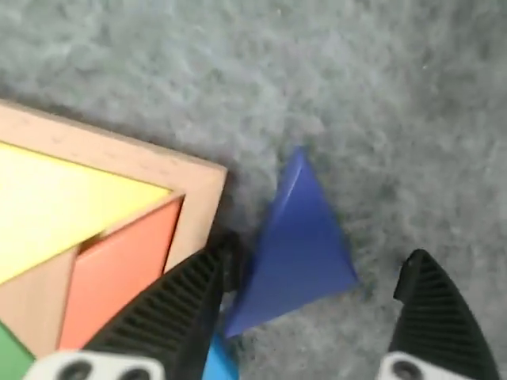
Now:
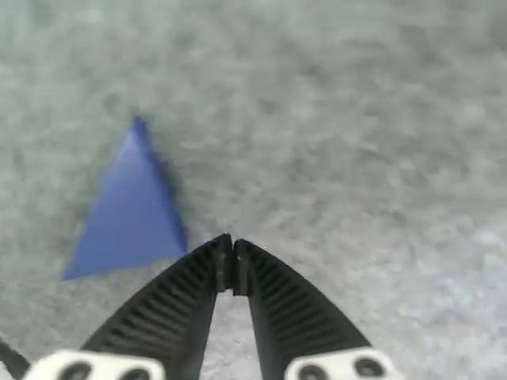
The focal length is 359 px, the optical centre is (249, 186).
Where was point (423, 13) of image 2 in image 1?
out of view
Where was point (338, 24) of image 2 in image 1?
out of view
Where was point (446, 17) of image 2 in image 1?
out of view
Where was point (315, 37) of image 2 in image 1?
out of view
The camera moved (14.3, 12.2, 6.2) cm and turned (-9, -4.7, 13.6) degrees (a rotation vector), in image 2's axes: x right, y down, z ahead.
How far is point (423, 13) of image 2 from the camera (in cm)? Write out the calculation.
In image 1: out of view, so can't triangulate
Depth ~ 10.6 cm
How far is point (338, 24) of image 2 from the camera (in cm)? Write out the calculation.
In image 1: out of view, so can't triangulate
Depth ~ 10.8 cm
